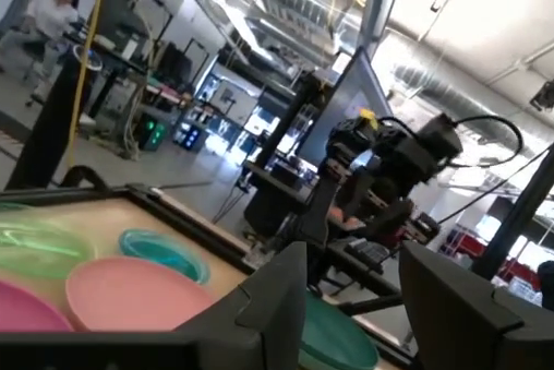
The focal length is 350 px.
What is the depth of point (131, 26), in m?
3.566
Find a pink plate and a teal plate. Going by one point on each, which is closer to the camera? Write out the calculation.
Pink plate: pixel (130, 295), depth ~ 45.4 cm
Teal plate: pixel (144, 245), depth ~ 58.3 cm
Depths: 45.4 < 58.3
Answer: pink plate
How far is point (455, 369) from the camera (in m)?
0.072
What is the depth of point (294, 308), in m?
0.083
